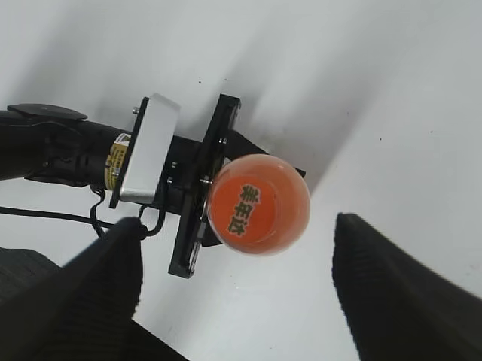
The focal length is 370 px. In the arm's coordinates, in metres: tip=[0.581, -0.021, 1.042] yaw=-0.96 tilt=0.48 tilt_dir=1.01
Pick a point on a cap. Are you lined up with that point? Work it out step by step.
Cap: at (252, 204)
Where the gripper would land: (253, 229)
Error right in the picture: about 0.000 m
Error up in the picture: about 0.009 m
Picture right, in the arm's axes = (cos(yaw), sin(yaw)) = (cos(-0.96), sin(-0.96)) = (0.574, -0.819)
Picture up, in the arm's axes = (-sin(yaw), cos(yaw)) = (0.819, 0.574)
Move = error right * picture right + error up * picture up = 0.000 * (0.574, -0.819) + 0.009 * (0.819, 0.574) = (0.007, 0.005) m
New position = tip + move = (0.581, -0.021) + (0.007, 0.005) = (0.588, -0.016) m
Length of the move = sqrt(0.007^2 + 0.005^2) = 0.009 m
Lined up (within 0.02 m)? 0.009 < 0.02, so yes
